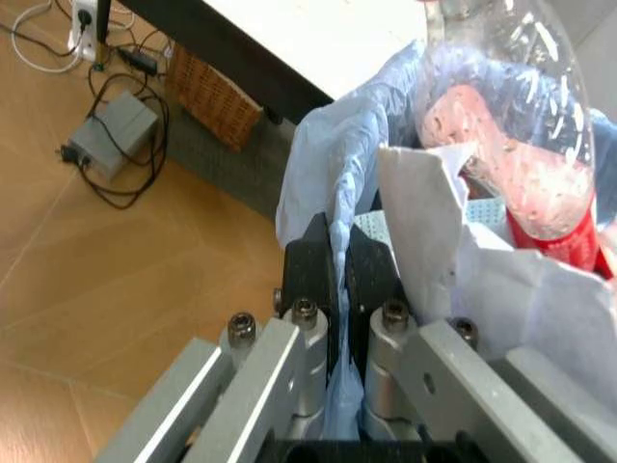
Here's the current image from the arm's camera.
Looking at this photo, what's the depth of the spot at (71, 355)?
708 mm.
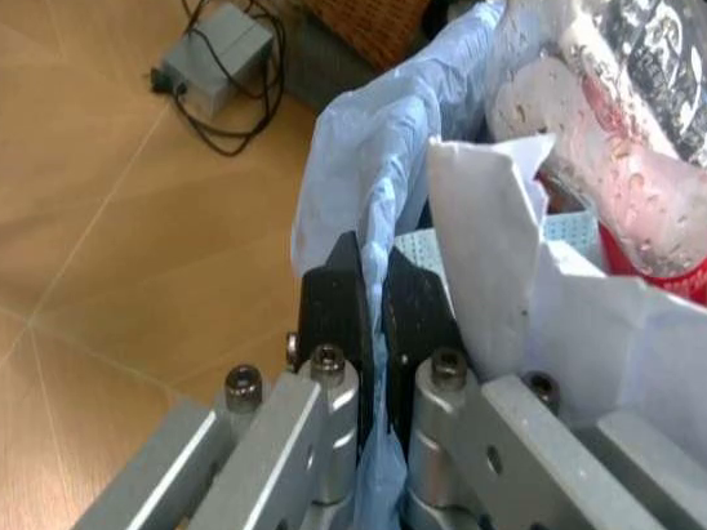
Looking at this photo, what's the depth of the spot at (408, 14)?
844 mm.
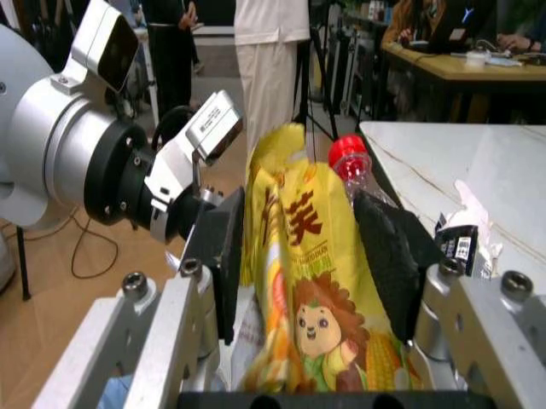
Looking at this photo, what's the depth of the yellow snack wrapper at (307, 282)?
120 mm.
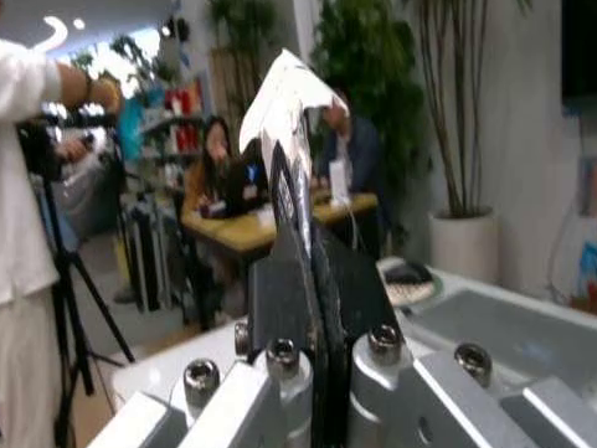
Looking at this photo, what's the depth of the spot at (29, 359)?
1136 mm.
